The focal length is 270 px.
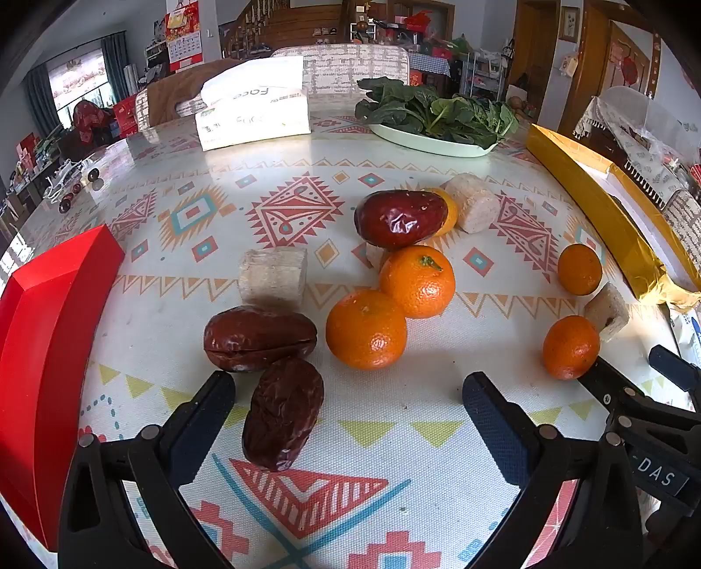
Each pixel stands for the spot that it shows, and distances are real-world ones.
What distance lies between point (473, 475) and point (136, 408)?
168mm

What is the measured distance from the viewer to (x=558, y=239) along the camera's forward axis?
0.592 ft

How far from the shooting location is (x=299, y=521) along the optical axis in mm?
78

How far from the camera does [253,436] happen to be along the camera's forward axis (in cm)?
8.1

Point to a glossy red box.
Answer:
(47, 332)

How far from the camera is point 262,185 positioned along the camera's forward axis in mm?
213

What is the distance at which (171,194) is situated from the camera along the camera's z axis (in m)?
0.22

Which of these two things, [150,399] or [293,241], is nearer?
[150,399]

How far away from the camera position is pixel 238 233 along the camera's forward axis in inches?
6.90

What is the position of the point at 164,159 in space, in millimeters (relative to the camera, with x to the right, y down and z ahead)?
(-269, -198, 285)

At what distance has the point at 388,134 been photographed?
0.838 feet

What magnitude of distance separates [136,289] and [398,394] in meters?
0.18

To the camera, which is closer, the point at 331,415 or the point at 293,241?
the point at 331,415

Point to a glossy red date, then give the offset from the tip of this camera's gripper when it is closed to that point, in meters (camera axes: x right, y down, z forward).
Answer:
(401,218), offset (0.024, -0.070, -0.013)

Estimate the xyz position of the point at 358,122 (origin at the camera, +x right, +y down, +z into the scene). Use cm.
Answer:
(1.2, -23.7, 31.5)

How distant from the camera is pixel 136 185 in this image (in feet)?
0.80

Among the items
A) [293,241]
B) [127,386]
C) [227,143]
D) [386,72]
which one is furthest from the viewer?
[386,72]

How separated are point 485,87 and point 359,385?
406.4 centimetres

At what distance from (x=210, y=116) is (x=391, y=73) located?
632 millimetres
